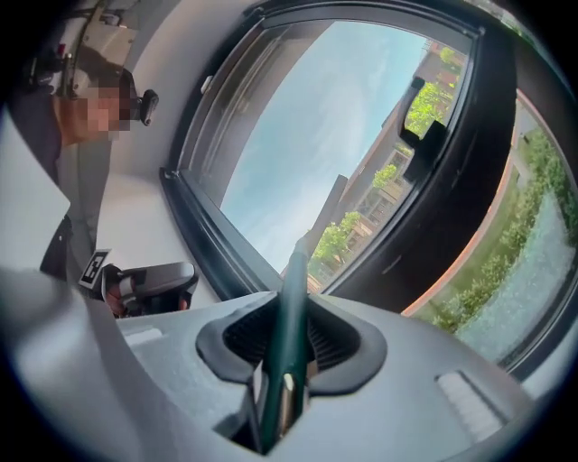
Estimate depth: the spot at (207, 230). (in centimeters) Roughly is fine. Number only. 35
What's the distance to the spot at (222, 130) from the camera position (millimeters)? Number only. 478
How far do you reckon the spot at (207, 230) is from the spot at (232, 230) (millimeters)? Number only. 75
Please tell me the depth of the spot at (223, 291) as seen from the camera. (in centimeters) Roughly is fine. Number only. 29
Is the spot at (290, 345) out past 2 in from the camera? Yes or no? yes
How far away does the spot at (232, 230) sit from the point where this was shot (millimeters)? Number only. 398
